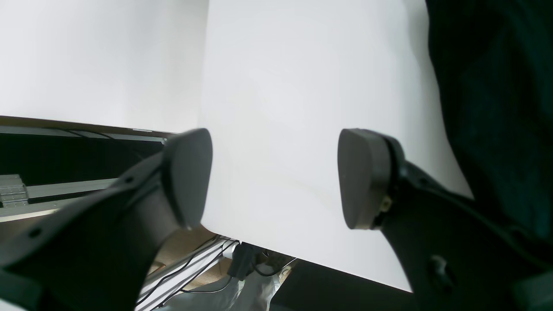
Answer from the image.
How much further from the lens than the spot at (374, 266) is the spot at (239, 14)?
a: 130 millimeters
b: 63 millimeters
b
If I'm looking through this camera, how far away is the shirt @ (497, 108)?
a: 193 millimeters
b: 291 millimeters
a
Between the spot at (116, 48) and the spot at (408, 104), which is nearer the lens?
a: the spot at (408, 104)
b: the spot at (116, 48)
a
I want to know how far the spot at (415, 114) is from the camera.
a: 107 millimeters
b: 232 millimeters
b
So how far is the shirt @ (497, 108) from the spot at (418, 151)?
a: 151 millimeters
b: 68 millimeters
c: 102 millimeters
b
Which object, the spot at (418, 151) or the spot at (279, 206), has more distance to the camera?
a: the spot at (418, 151)
b: the spot at (279, 206)
b
Quick check: how far is the spot at (415, 114) from the spot at (116, 48)?
a: 275 millimeters
b: 493 millimeters
b
